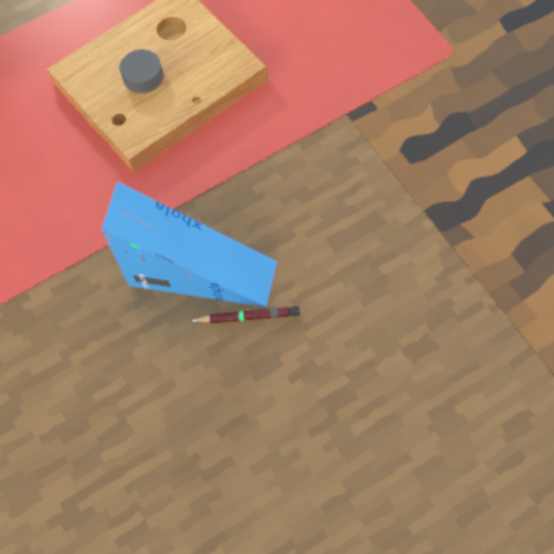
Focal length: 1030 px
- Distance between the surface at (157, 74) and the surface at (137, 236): 23.6 centimetres
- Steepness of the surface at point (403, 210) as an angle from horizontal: 0 deg
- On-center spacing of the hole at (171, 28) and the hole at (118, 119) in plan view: 13.4 centimetres
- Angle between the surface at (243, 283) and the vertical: 51 deg
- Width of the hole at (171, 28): 3.4 centimetres
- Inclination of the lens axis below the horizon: 63 deg
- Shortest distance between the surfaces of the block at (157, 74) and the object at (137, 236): 8.6 centimetres
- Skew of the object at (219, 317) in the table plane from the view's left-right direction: 3 deg
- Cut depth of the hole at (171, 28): 1.2 centimetres
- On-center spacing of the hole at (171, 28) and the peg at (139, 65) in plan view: 7.3 centimetres
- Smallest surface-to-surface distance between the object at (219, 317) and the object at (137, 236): 0.6 centimetres
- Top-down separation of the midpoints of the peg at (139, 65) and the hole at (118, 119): 6.1 centimetres
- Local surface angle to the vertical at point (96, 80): 90 deg
